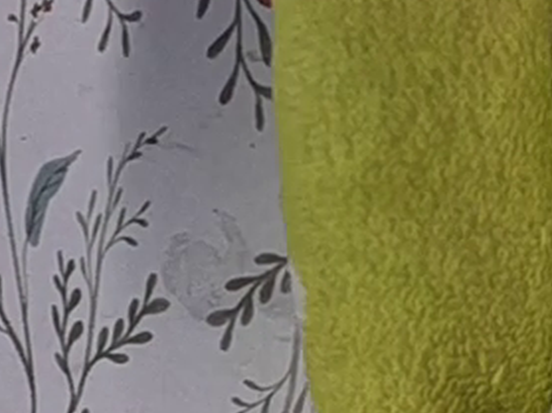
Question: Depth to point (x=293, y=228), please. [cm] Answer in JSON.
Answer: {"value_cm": 8.5}

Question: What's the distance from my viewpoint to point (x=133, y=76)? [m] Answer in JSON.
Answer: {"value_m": 0.153}

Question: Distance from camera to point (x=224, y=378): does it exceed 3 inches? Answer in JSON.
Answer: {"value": true}

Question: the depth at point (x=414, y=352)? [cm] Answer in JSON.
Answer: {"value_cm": 8.0}

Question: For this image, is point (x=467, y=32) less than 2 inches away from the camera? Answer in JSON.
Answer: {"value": false}

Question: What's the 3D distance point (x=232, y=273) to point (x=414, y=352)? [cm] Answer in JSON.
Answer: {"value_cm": 6.2}

